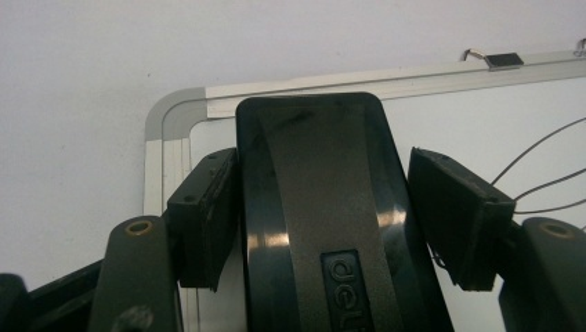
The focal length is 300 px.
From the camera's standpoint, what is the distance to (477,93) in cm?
14.3

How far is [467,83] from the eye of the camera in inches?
5.70

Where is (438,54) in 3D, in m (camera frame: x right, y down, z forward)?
(0.083, -0.064, 0.171)

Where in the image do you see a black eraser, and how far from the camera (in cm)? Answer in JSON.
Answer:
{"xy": [318, 208], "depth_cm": 7.7}

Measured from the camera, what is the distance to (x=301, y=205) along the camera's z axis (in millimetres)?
77

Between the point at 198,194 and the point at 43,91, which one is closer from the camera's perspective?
the point at 198,194

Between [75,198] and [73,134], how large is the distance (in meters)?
0.032

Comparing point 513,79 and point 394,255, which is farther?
point 513,79

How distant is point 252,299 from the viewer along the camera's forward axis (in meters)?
0.068

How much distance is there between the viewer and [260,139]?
8.5cm

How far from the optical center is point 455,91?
0.468 ft

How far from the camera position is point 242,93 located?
0.434 feet

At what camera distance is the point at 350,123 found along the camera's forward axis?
8.8 centimetres

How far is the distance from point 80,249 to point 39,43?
4.69 inches

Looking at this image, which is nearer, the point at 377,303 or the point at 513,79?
the point at 377,303

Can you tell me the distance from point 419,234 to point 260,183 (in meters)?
0.043

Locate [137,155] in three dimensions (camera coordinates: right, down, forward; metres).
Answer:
(-0.067, -0.005, 0.129)

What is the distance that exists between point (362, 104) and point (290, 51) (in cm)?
8.8
